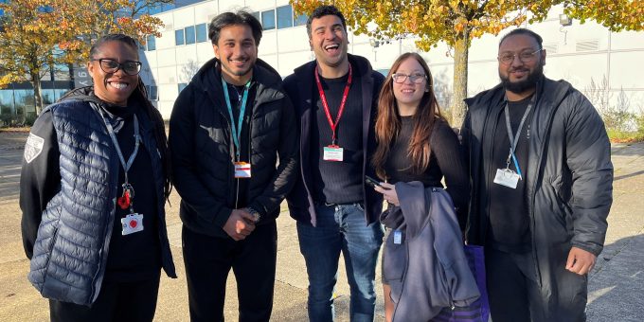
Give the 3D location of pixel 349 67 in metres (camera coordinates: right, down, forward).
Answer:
(0.20, -0.66, 3.26)

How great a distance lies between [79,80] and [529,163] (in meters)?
36.0

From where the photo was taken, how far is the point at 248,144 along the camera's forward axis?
3.04 meters

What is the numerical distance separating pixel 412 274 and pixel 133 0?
74.0ft

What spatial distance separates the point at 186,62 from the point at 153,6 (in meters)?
13.4

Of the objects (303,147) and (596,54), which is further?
(596,54)

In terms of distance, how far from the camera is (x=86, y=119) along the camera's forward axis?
243 cm

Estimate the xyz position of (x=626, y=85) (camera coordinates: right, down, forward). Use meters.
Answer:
(10.82, -2.68, 16.31)

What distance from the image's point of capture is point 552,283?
276 cm

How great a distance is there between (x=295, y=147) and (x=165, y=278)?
260 cm

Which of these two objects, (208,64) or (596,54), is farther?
(596,54)

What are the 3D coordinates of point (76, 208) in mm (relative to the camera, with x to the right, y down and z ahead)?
(-1271, 247, 2373)

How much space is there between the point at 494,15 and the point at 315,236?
239 inches

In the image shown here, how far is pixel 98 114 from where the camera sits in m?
2.50

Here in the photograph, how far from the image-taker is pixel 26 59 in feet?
78.9

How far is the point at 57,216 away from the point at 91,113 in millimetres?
570

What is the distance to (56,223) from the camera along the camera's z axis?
7.86 feet

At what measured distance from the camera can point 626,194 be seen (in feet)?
26.2

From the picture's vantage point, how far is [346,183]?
124 inches

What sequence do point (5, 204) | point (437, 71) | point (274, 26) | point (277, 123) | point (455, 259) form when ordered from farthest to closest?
point (274, 26)
point (437, 71)
point (5, 204)
point (277, 123)
point (455, 259)

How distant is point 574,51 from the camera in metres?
17.0

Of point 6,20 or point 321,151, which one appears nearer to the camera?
point 321,151

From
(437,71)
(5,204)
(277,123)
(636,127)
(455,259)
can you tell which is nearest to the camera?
(455,259)
